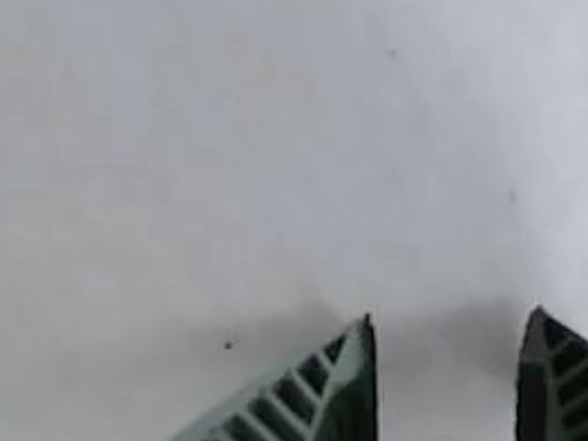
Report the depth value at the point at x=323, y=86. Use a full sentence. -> In this image, the depth of the point at x=323, y=86 is roughly 4.7 in.
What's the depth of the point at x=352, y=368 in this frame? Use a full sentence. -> The point at x=352, y=368 has a depth from the camera of 4.3 in.
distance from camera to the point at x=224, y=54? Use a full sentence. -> The point at x=224, y=54 appears at a camera distance of 4.7 in.
